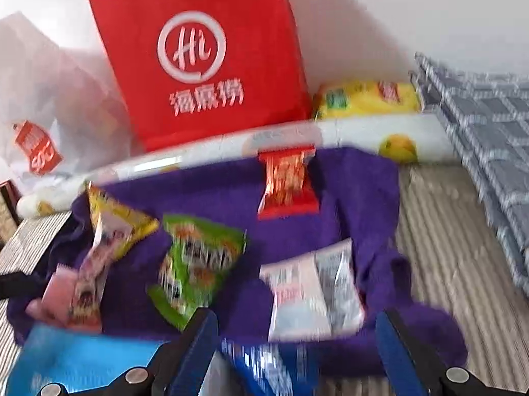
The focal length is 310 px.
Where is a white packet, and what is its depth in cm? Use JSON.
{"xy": [312, 287], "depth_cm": 19.3}
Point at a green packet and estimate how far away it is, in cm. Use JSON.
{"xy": [197, 262], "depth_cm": 20.4}
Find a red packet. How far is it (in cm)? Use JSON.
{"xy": [287, 186], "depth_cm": 28.2}
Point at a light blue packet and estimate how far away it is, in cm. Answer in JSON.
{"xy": [83, 364], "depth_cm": 13.1}
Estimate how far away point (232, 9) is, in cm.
25.4
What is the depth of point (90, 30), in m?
0.353
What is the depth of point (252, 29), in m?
0.269
